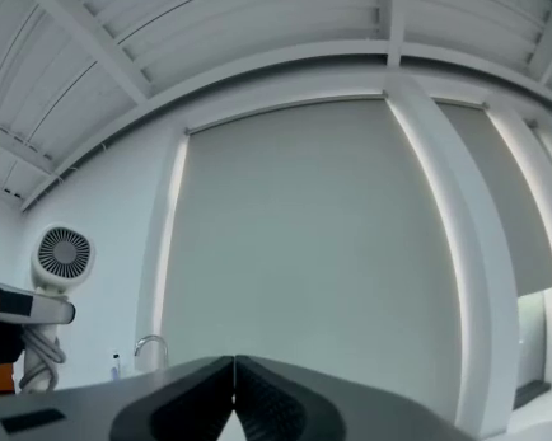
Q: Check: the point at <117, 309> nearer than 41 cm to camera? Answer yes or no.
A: no
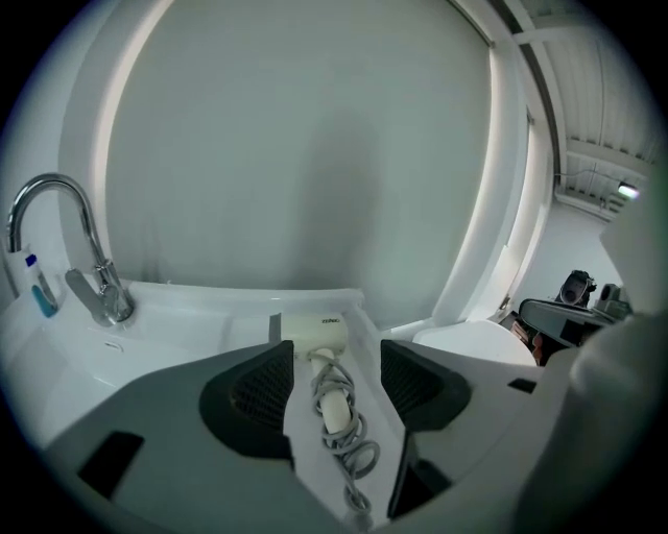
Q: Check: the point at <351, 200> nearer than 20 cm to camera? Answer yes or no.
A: no
